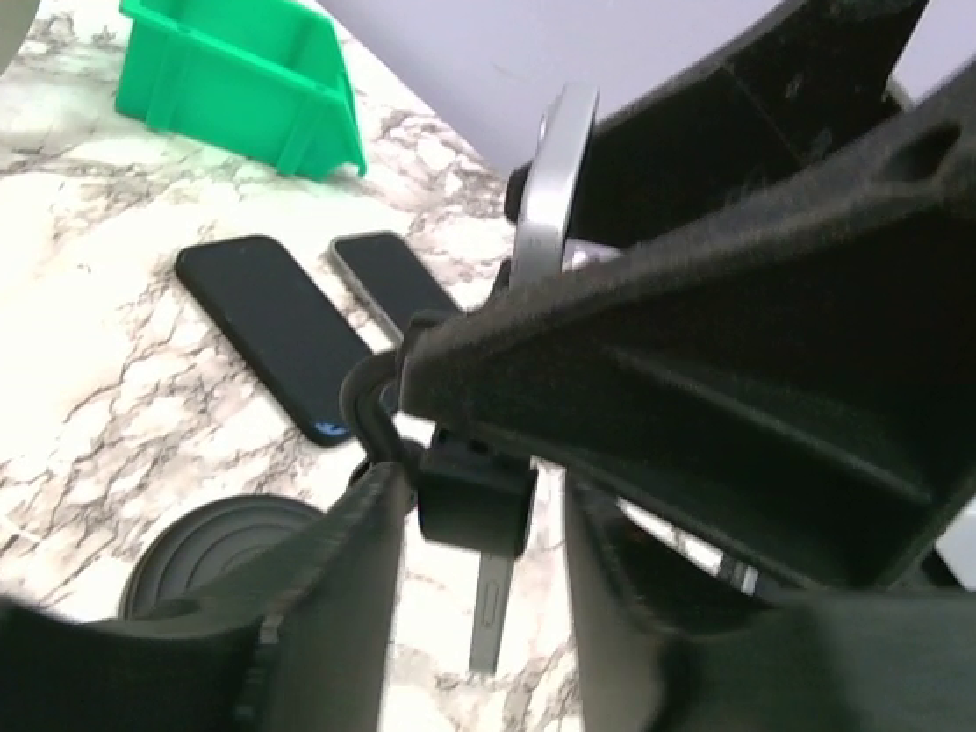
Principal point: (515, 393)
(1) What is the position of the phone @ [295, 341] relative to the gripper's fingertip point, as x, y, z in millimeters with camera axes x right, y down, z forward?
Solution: [-124, -50, 262]
